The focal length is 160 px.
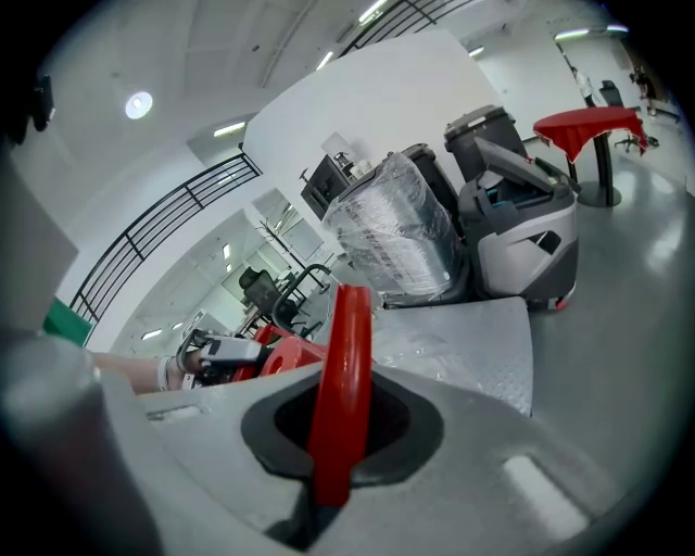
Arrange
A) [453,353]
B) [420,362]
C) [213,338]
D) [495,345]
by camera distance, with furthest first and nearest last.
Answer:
[420,362] > [453,353] > [495,345] > [213,338]

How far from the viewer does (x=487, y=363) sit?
560 mm

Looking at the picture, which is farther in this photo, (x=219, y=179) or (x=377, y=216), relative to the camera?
(x=219, y=179)

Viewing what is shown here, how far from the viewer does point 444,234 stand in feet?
2.913

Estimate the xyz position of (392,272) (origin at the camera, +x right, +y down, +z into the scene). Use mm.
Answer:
(281, -63, 1062)

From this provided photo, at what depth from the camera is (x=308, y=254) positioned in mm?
4225

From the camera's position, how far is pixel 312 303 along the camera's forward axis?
10.247ft

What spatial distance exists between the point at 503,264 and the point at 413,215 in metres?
0.509

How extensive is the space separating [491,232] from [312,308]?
9.013 feet

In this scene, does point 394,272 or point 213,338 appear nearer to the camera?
point 213,338

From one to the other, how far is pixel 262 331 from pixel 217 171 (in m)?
4.533

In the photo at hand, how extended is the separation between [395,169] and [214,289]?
6028 millimetres

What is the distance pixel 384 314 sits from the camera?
1.291m

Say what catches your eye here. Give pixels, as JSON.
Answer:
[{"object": "red bar", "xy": [345, 338]}, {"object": "film-wrapped machine", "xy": [396, 234]}, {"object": "grey bin-like machine", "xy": [521, 234]}]

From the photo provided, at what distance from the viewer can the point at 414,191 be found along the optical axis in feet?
2.560

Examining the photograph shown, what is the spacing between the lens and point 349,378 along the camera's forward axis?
0.250 feet

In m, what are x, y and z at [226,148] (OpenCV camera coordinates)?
(-3.045, -3.300, 2.832)

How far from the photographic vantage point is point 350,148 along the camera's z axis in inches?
68.37
